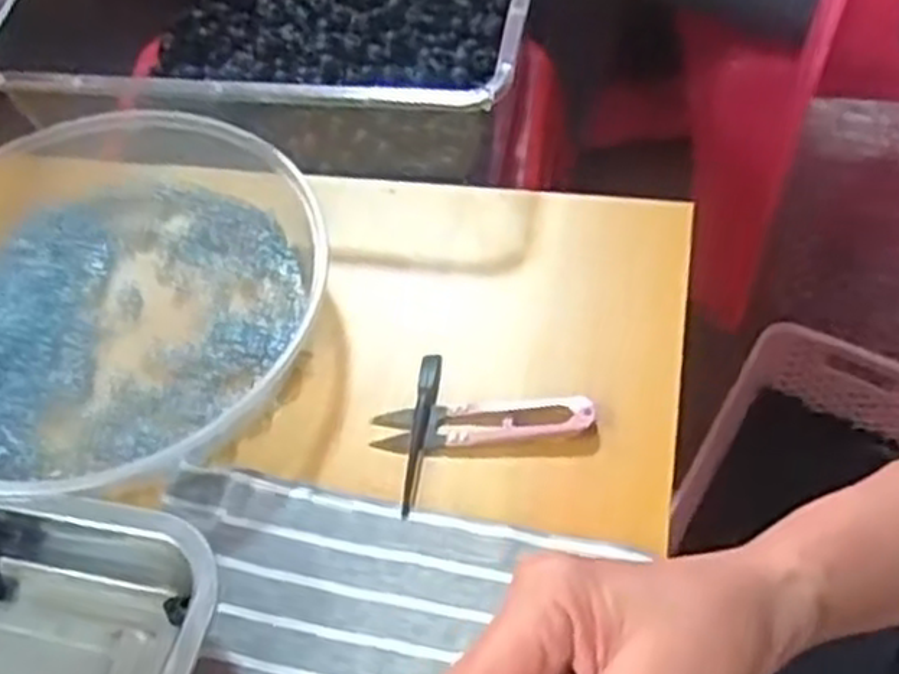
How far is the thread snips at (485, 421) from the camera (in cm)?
46.7
